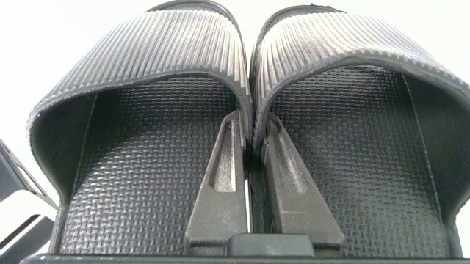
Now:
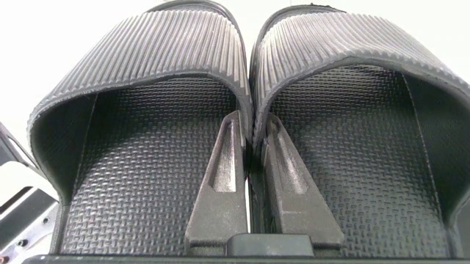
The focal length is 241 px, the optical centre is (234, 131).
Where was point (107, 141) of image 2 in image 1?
moved
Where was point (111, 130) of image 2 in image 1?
moved
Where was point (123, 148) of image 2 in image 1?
moved
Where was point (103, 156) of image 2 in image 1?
moved
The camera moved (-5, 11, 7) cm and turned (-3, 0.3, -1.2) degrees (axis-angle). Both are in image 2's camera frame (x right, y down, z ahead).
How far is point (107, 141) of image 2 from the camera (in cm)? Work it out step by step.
Match in image 1: it moved, so can't triangulate
Depth by eye: about 12.7 cm
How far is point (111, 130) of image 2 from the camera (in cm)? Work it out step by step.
Match in image 1: it moved, so can't triangulate
Depth by eye: about 12.9 cm
